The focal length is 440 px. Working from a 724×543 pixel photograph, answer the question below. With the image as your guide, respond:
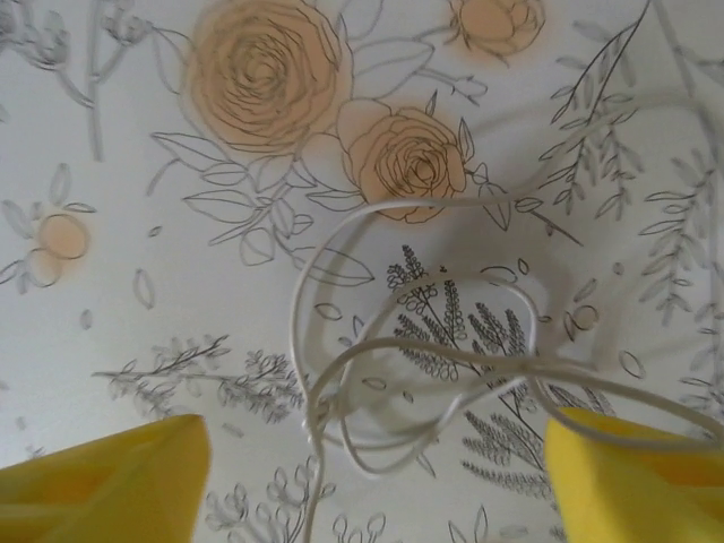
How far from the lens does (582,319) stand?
0.350ft

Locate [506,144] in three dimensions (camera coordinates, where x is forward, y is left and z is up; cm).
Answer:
(10.4, -3.3, 3.0)

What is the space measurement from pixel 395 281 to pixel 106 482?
69 mm

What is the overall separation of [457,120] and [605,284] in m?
0.05

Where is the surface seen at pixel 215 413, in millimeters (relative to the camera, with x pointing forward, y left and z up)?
(113, 39, -36)

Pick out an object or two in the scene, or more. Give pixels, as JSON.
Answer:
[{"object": "white cable", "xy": [341, 375]}]

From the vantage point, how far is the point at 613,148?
103 mm

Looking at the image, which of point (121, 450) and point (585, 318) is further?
point (585, 318)

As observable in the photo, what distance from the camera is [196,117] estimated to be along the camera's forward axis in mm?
107

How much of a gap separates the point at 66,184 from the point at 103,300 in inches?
1.20

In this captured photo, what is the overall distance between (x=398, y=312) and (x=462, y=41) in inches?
2.60

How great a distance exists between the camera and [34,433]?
116 millimetres

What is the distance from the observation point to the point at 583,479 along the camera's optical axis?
7.4 centimetres

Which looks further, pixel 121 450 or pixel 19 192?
pixel 19 192

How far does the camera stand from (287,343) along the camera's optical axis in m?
0.11

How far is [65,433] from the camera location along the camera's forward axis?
11.5 centimetres

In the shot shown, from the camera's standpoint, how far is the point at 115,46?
10.6 cm
